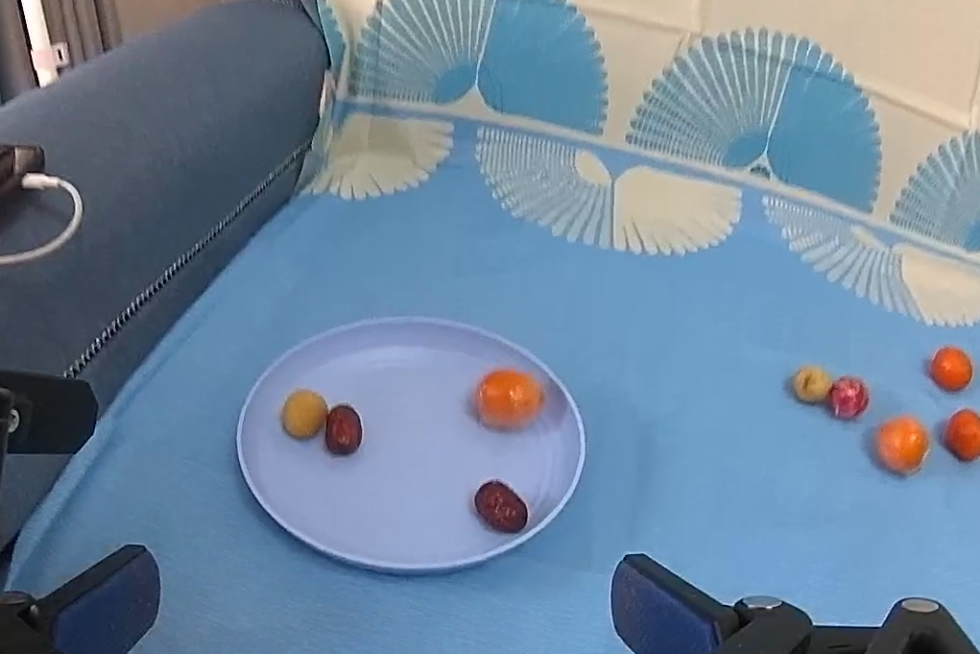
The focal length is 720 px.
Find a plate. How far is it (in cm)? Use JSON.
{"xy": [393, 358], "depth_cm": 47.5}
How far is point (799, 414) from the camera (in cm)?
44.1
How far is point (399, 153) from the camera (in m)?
0.711
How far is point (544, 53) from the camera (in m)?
0.649
